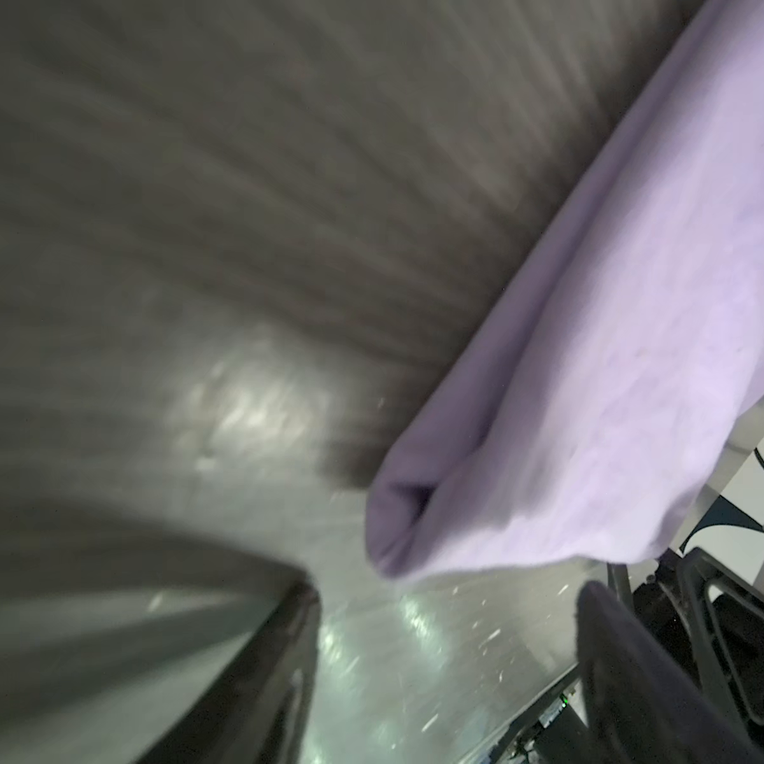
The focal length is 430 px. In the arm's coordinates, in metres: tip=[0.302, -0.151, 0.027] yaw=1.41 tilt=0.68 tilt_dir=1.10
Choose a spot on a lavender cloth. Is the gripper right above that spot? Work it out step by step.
Lavender cloth: at (735, 213)
Spot straight below the gripper: (390, 544)
Error right in the picture ≈ 0.077 m
Error up in the picture ≈ 0.066 m
Picture right, in the arm's axes = (cos(yaw), sin(yaw)) = (cos(1.41), sin(1.41)) = (0.160, 0.987)
Picture up, in the arm's axes = (-sin(yaw), cos(yaw)) = (-0.987, 0.160)
Move = error right · picture right + error up · picture up = 0.077 · (0.160, 0.987) + 0.066 · (-0.987, 0.160) = (-0.053, 0.087) m
New position = tip + move = (0.302, -0.151) + (-0.053, 0.087) = (0.249, -0.064) m
Length of the move = √((-0.053)² + 0.087²) = 0.102 m
Lined up (within 0.02 m)? 0.102 ≥ 0.02, so no
